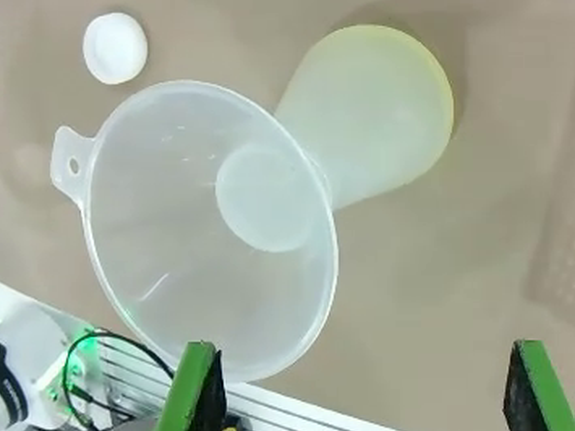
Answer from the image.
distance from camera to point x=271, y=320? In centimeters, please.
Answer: 20.0 cm
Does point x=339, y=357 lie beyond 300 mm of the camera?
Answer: yes
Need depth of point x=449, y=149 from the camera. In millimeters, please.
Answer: 361 mm
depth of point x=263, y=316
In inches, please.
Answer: 8.0 in
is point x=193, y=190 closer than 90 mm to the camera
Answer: no
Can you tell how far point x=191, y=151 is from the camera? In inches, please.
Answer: 8.4 in
